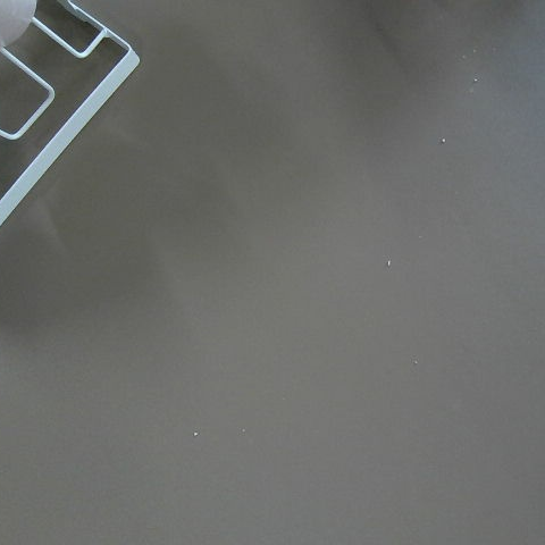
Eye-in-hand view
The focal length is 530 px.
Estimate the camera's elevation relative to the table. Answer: About 335 mm
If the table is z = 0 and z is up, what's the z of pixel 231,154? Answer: About 0 mm
